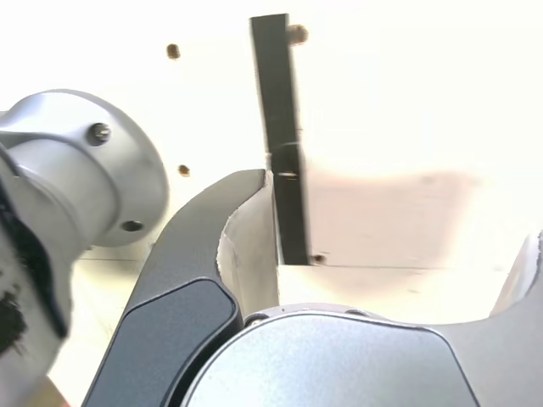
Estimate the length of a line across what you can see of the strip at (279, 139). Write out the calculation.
True size ≈ 1.8 cm
Edge pixels: (266, 141), (299, 138)
Size in the image = √((299 − 266)² + (141 − 138)²) = 33 px
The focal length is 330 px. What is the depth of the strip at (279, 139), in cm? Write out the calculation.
Distance = focal length × true size / size in the image = 330 × 1.8 / 33 = 18.0 cm
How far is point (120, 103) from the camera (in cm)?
18.5
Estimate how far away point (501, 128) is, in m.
0.161
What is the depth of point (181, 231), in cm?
8.8
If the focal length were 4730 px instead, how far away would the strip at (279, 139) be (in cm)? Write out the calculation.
Distance = focal length × true size / size in the image = 4730 × 1.8 / 33 = 258.0 cm
